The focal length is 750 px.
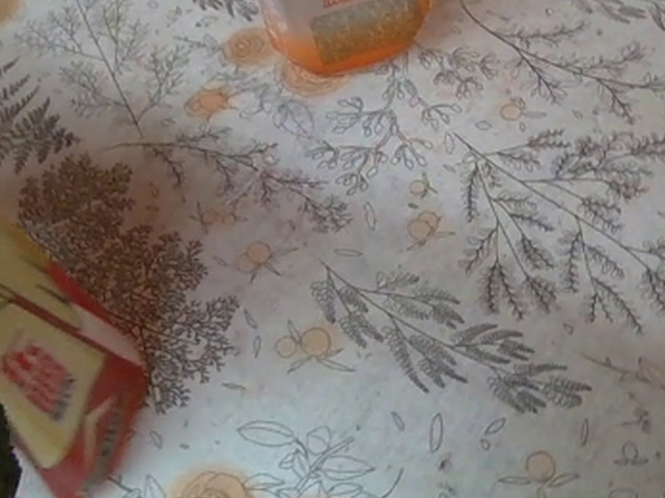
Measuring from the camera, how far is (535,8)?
1.140 feet

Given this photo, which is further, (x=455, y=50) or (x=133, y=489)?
(x=455, y=50)

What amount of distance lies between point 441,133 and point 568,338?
0.344ft

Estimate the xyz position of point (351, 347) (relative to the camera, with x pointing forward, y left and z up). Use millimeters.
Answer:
(277, -7, -35)

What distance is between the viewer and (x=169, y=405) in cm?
27.9

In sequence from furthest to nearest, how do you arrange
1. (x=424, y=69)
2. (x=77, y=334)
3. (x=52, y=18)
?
(x=52, y=18) > (x=424, y=69) > (x=77, y=334)

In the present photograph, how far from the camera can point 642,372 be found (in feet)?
0.827

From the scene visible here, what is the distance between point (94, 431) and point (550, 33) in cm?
25.5

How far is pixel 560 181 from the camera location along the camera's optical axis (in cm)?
29.6

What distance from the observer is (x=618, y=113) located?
12.11 inches

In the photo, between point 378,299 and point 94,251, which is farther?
point 94,251

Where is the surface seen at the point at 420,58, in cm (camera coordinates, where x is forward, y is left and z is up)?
(34.4, -4.2, 9.0)

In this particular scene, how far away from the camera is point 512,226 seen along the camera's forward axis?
0.950ft

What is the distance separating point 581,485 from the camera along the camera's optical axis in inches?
9.40

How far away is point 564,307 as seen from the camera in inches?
10.58

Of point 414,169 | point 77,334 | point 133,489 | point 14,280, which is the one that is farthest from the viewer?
point 414,169

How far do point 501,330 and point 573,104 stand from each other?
110 millimetres

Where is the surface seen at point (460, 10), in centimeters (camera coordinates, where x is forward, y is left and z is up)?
(35.6, -6.3, 11.7)

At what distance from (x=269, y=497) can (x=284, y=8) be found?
18.5cm

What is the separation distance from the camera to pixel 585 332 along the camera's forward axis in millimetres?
263

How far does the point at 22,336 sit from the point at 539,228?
18.5cm

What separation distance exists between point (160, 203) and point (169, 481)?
12.0 centimetres

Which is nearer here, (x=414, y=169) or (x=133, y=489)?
(x=133, y=489)
